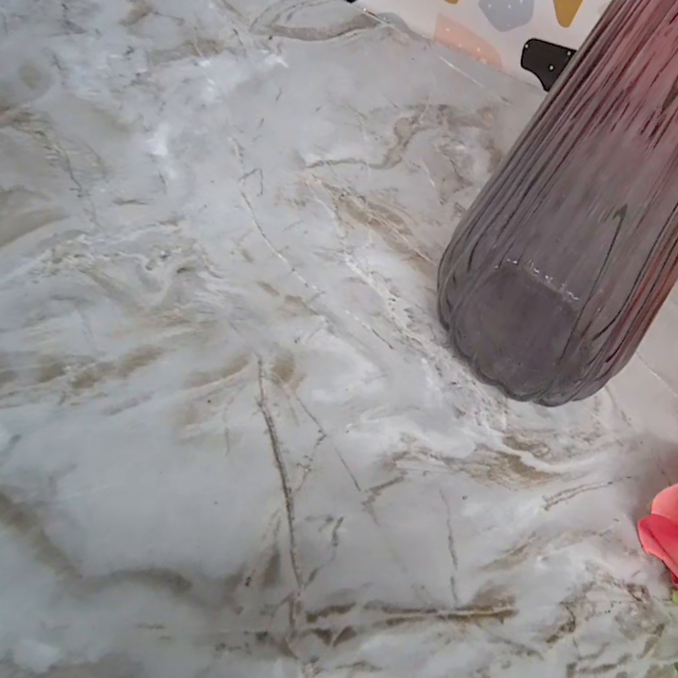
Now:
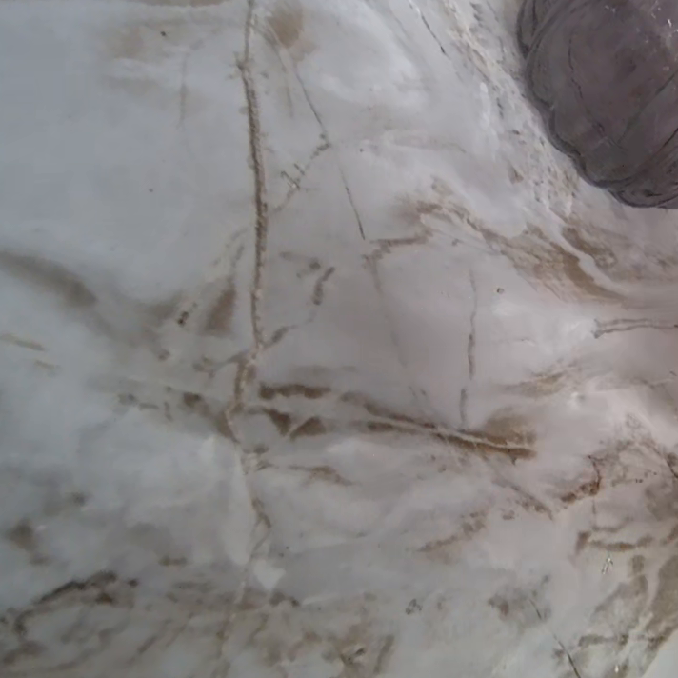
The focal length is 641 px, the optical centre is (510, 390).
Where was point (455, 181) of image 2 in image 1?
[416, 430]
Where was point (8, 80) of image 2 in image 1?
[122, 462]
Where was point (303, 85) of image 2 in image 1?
[301, 402]
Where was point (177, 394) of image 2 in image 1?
[252, 635]
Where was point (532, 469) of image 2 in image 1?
[518, 624]
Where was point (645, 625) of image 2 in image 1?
out of view
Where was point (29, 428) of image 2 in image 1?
out of view
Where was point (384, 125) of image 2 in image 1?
[359, 410]
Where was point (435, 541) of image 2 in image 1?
out of view
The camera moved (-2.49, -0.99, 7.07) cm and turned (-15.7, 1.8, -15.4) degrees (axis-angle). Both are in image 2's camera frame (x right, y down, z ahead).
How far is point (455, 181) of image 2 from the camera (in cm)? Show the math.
Match in image 1: (416, 430)
Lens distortion: small, but non-square pixels can throw off triangulation
Depth ≈ 19.5 cm
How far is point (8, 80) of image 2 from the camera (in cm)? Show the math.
Match in image 1: (122, 462)
Lens distortion: small, but non-square pixels can throw off triangulation
Depth ≈ 13.9 cm
